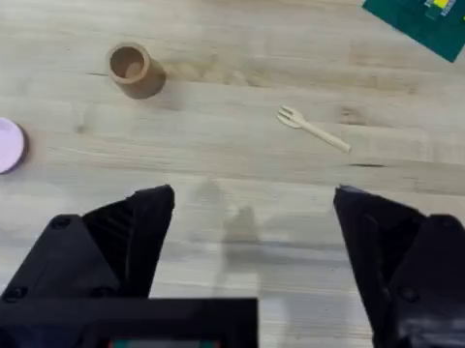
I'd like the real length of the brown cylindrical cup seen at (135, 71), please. 7.9 cm
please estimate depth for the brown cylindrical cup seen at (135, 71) 48.6 cm
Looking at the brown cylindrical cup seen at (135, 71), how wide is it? 5.5 cm
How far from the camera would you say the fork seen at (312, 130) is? 50.0 cm
